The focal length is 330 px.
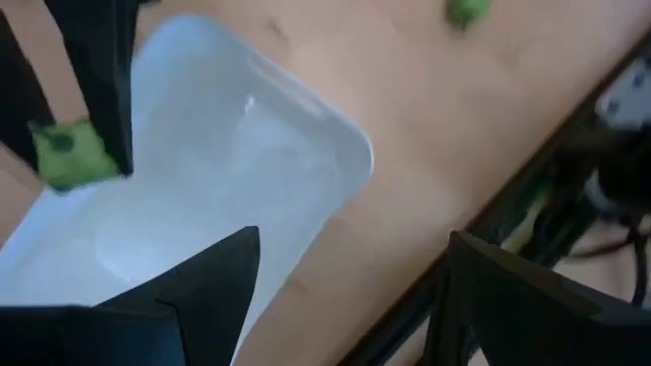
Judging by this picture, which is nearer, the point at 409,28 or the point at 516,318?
the point at 516,318

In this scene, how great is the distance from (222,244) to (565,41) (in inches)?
13.23

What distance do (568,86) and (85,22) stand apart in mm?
346

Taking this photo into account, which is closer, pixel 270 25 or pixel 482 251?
pixel 482 251

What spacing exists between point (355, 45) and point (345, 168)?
9.8cm

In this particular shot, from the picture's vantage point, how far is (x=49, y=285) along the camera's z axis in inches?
8.13

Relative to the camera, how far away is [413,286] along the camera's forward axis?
0.288 meters

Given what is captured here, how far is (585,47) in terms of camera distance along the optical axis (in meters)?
0.287

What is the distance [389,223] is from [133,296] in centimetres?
23.6

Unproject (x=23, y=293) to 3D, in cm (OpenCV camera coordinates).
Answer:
(-17.6, 6.3, 18.9)

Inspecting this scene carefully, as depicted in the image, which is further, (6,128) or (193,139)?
(193,139)

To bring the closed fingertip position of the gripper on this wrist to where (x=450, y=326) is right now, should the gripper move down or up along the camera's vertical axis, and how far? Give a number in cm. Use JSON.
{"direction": "down", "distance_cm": 7.7}

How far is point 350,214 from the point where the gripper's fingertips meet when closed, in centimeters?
16.6

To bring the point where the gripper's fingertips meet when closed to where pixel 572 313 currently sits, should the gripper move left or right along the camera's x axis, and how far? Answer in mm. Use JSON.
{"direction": "right", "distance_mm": 35}

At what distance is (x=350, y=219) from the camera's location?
0.903 feet

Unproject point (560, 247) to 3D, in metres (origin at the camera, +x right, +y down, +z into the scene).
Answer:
(0.197, 0.053, 0.276)

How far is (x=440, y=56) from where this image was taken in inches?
10.68

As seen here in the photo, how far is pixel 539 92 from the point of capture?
11.24 inches

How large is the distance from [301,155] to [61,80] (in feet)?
0.598

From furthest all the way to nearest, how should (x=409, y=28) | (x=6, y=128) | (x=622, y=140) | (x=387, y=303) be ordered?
(x=387, y=303) > (x=409, y=28) > (x=622, y=140) > (x=6, y=128)

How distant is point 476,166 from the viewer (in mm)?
285

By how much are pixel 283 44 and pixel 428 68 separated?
0.120 meters

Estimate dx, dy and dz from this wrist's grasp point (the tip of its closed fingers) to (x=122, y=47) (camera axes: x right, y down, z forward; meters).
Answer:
(-0.086, -0.069, 0.011)

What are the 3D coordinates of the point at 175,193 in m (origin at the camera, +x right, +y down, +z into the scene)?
(-0.117, 0.007, 0.254)

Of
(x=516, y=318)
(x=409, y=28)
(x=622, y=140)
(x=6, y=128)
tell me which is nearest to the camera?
(x=516, y=318)

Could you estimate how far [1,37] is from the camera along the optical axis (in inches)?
4.96

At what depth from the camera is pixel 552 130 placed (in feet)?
0.954
